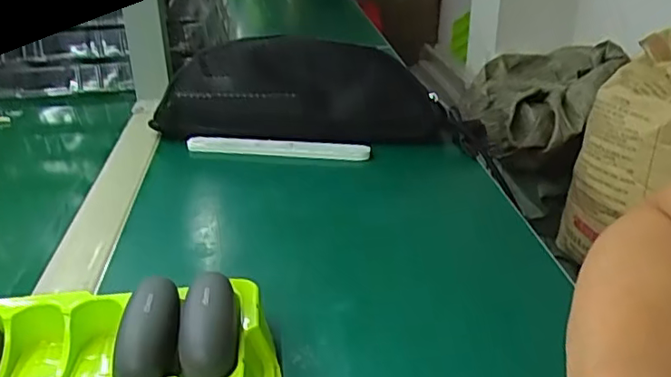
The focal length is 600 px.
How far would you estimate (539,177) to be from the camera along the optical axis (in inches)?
56.95

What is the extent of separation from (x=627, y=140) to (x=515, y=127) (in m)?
0.30

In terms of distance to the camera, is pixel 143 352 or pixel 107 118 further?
pixel 107 118

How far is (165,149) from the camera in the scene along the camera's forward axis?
23.54 inches

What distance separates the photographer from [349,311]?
361 mm

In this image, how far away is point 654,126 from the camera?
1.10 metres

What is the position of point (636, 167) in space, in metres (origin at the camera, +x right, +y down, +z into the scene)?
(0.563, -0.040, 1.125)

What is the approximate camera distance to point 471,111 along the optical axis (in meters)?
1.58

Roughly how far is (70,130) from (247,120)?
1.039ft

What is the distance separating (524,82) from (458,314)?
4.233 feet

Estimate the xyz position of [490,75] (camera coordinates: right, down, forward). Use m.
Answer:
(0.395, -0.288, 1.538)

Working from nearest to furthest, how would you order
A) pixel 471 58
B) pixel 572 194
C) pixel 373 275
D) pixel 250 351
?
1. pixel 250 351
2. pixel 373 275
3. pixel 572 194
4. pixel 471 58

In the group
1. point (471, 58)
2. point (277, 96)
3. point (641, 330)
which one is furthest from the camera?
point (471, 58)

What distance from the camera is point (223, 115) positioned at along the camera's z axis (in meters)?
0.58

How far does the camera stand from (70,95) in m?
0.75

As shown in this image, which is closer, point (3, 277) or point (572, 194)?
point (3, 277)

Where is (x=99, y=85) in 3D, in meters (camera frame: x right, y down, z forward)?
(-0.296, -0.129, 0.755)

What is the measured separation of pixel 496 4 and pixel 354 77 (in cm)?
151.9

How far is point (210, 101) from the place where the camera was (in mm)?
585

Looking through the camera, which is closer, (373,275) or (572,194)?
(373,275)

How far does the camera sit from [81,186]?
81.4cm

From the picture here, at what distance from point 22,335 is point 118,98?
48.4cm

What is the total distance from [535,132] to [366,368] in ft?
3.93
